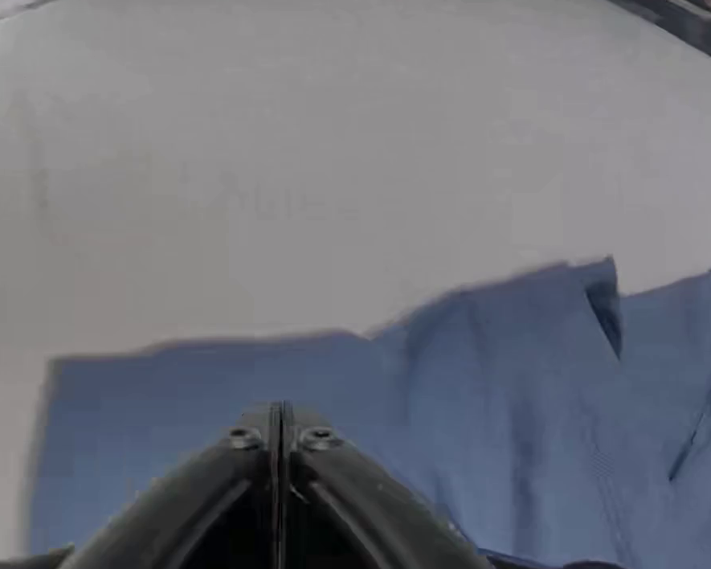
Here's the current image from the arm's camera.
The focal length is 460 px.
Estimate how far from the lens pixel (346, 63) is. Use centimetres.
38.2 cm
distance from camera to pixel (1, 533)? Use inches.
4.4 in
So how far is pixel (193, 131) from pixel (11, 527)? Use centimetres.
25.8 cm
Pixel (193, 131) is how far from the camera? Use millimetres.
285 mm
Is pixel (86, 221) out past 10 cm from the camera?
yes
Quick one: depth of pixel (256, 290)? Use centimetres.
19.7 cm
